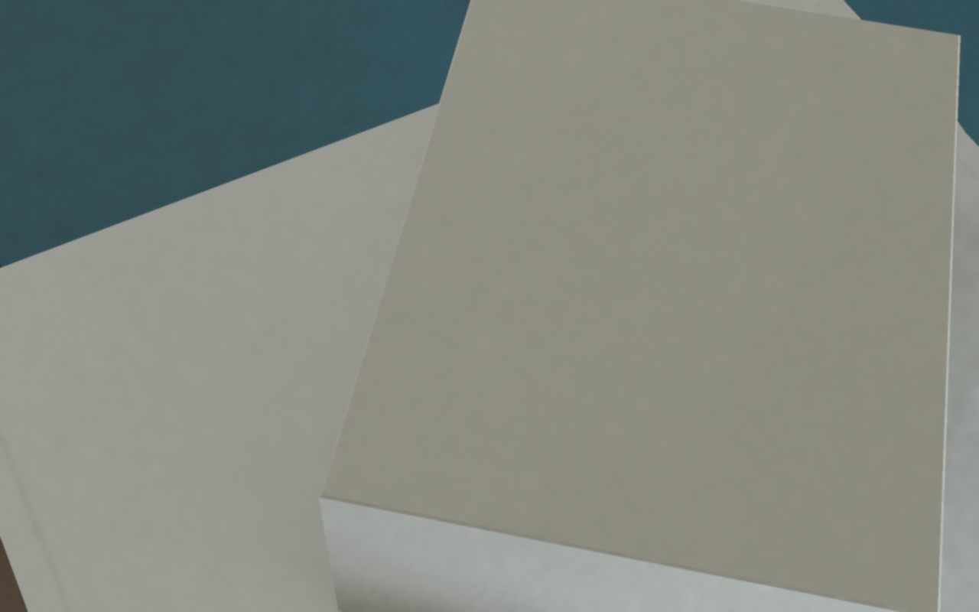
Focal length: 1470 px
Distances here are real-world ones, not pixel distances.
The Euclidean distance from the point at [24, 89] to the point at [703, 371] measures 224.5 cm.
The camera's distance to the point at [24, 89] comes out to 247.3 cm.
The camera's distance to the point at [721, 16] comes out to 51.2 cm.
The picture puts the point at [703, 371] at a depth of 42.9 cm.
